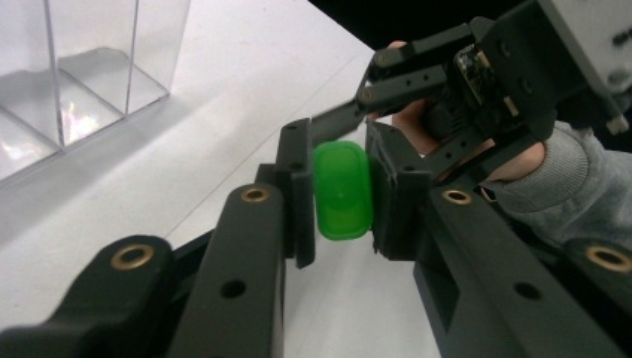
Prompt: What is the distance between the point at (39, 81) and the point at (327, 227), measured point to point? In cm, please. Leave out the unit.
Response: 14

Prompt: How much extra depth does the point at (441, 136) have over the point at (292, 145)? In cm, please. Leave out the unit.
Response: 10

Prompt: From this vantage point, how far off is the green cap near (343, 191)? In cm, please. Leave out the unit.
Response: 10

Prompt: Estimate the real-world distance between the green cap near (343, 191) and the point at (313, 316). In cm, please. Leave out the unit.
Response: 11

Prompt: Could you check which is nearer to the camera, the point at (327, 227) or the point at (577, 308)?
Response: point at (577, 308)

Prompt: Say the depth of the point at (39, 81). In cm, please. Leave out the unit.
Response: 14

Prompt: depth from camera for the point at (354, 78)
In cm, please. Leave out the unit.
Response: 39

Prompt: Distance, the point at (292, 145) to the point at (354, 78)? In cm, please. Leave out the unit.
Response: 32

